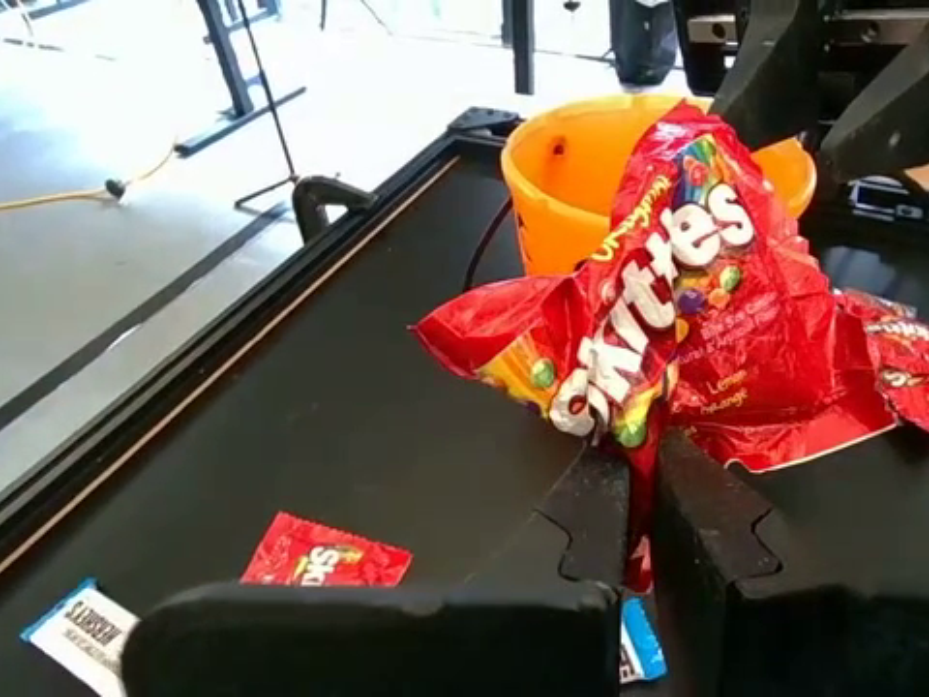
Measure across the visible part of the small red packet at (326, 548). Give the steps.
Physical size ≈ 7.5 cm
Endpoints: (256, 548), (407, 550)
Size in pixels = √((407 - 256)² + (550 - 548)²) = 151 px
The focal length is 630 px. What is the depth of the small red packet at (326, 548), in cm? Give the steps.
Depth = focal length × physical size / size in pixels = 630 × 7.5 / 151 = 31.3 cm
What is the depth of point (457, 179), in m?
0.620
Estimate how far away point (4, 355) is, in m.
1.690
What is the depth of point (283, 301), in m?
0.473
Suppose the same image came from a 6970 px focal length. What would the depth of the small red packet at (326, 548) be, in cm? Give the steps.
Depth = focal length × physical size / size in pixels = 6970 × 7.5 / 151 = 346.2 cm
